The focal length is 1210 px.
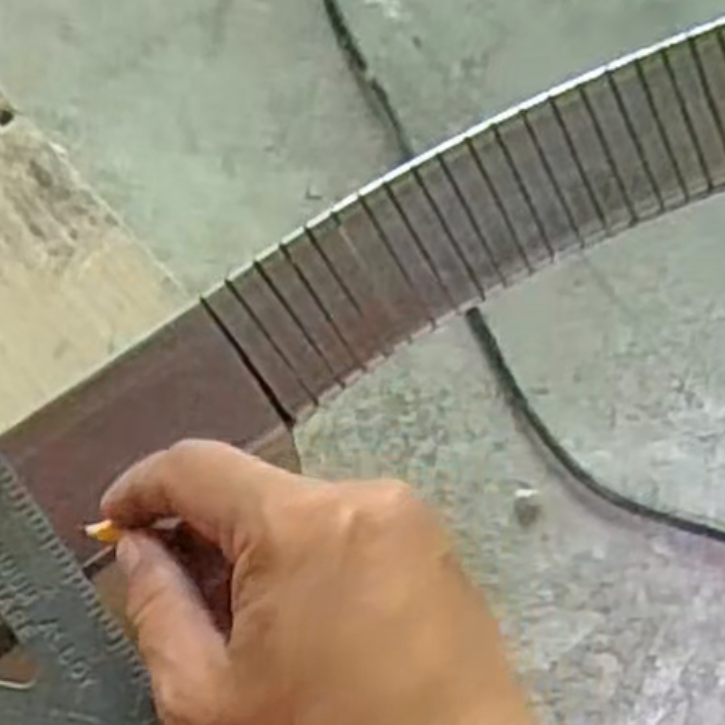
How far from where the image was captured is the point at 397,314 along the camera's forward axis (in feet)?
1.308

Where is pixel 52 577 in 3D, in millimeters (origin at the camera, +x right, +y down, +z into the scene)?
(-97, 67, 369)

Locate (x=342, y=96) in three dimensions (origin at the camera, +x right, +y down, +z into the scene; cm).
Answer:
(-1.3, -14.6, 71.7)

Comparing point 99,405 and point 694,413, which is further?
point 694,413

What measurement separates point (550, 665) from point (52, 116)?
1.376 ft

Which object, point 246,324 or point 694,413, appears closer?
point 246,324

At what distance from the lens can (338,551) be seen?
0.930 ft

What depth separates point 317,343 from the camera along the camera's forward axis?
39.2 centimetres

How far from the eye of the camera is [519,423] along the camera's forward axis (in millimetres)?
679

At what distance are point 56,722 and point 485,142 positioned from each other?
0.230 meters

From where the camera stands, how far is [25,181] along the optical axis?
452mm

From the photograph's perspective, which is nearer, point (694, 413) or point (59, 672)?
point (59, 672)

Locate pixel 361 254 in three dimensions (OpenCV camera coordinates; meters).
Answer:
(-0.001, -0.033, 0.398)

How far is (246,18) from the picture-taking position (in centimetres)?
73.1

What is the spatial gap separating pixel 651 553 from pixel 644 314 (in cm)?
13.3

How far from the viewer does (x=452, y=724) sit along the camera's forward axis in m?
0.276

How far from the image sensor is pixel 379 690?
0.904ft

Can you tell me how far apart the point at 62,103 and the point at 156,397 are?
1.269 ft

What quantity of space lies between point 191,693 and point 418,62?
1.680 feet

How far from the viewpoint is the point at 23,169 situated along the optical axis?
0.452 m

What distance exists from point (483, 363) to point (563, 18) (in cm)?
20.1
